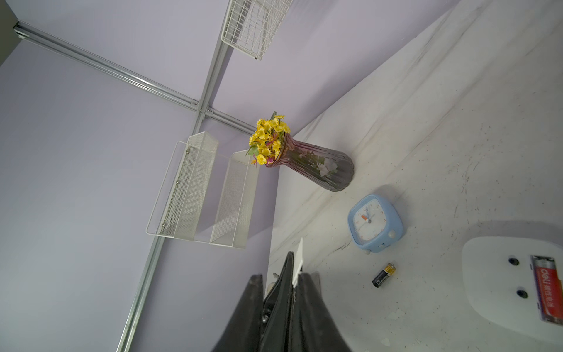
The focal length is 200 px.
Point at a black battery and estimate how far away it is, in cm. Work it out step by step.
Pixel: (384, 275)
Endpoints: (373, 285), (393, 265)
Size in the image = √((393 − 373)² + (285 − 265)²) = 28 px
Physical size ≈ 5.1 cm
Distance = focal length × physical size ÷ size in the image = 200 × 5.1 ÷ 28 = 36.4 cm
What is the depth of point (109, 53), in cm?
66.2
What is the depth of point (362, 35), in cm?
49.4
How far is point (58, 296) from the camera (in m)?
0.52
